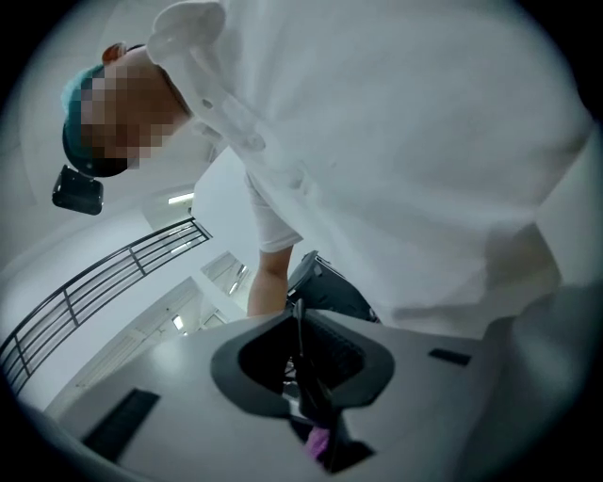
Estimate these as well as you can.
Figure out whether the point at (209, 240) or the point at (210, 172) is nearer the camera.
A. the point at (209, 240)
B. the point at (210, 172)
B
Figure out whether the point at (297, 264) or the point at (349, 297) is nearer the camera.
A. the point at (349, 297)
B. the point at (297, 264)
A
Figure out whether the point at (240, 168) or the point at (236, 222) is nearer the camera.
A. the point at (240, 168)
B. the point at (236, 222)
A
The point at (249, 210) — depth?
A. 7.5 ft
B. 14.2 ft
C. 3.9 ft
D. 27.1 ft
A
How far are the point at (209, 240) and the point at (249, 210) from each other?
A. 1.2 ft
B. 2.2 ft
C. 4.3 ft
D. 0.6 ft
C
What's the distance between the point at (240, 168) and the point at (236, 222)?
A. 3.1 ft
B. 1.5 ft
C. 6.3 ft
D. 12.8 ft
A
